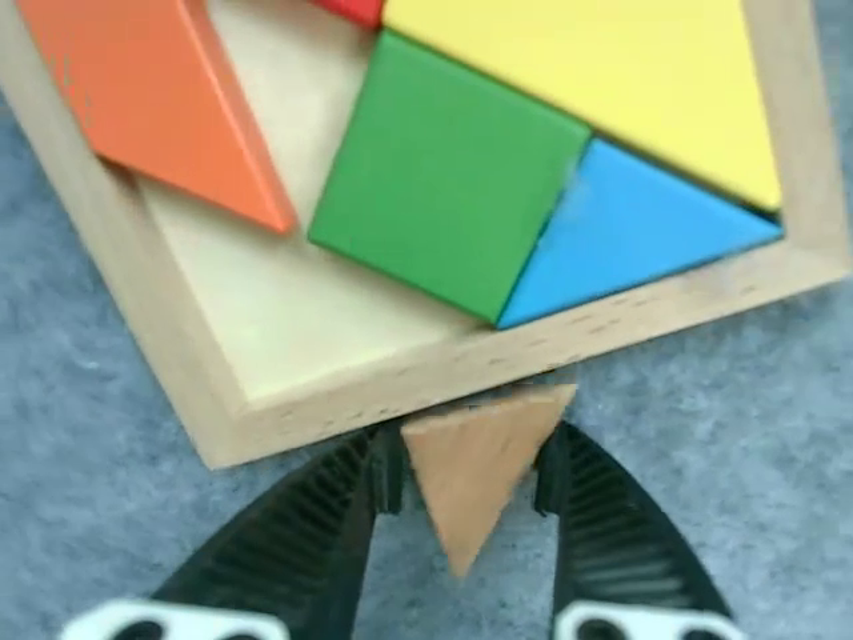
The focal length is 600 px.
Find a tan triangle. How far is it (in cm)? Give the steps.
Location: (481, 431)
Edge pixels: (412, 418), (519, 483)
Span in the image = sqrt((519 - 412)**2 + (483 - 418)**2) = 125 px
Physical span ~ 2.4 cm
Depth = focal length * physical span / span in the image = 600 * 2.4 / 125 = 11.5 cm
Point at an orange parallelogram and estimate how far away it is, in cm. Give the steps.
Location: (160, 100)
Edge pixels: (89, 143), (236, 79)
Span in the image = sqrt((236 - 89)**2 + (143 - 79)**2) = 160 px
Physical span ~ 2.7 cm
Depth = focal length * physical span / span in the image = 600 * 2.7 / 160 = 10.1 cm
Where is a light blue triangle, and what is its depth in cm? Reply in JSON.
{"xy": [627, 235], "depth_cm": 9.9}
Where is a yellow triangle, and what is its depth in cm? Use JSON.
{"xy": [601, 67], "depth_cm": 9.2}
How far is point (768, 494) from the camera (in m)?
0.121
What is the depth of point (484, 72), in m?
0.094
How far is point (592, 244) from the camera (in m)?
0.100
